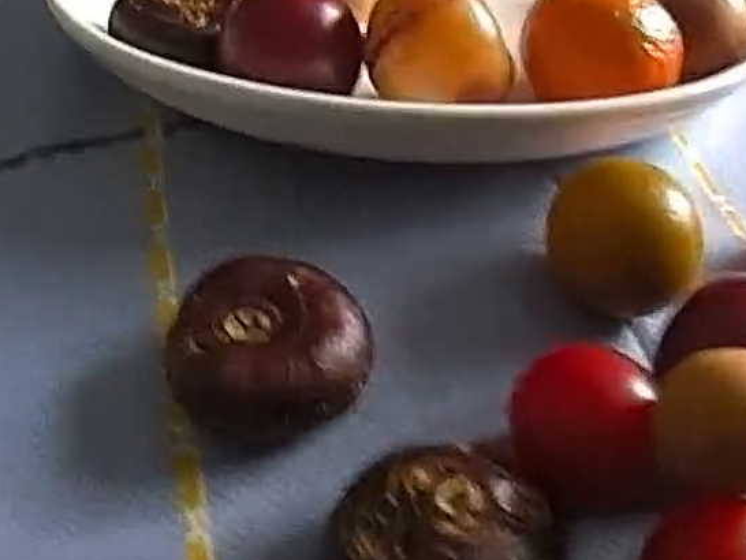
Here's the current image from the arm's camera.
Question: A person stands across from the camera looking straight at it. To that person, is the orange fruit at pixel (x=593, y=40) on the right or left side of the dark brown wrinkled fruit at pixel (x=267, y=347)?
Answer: left

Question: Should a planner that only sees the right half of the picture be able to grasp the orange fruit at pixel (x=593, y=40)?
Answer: yes

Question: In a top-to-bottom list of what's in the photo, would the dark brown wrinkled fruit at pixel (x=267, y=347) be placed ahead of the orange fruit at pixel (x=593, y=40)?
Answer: no

